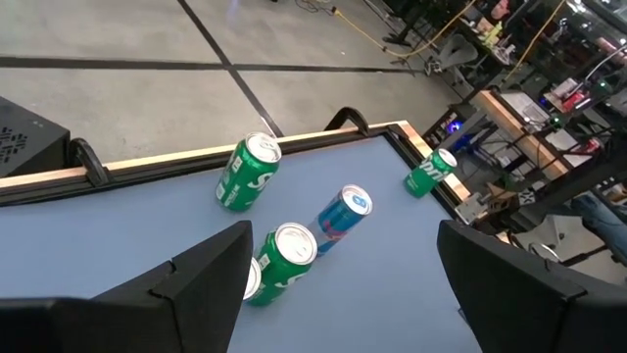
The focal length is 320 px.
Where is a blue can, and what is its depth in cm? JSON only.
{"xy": [347, 210], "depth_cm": 44.8}
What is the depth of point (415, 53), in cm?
417.0
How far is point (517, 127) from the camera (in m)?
1.682
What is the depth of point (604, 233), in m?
1.660
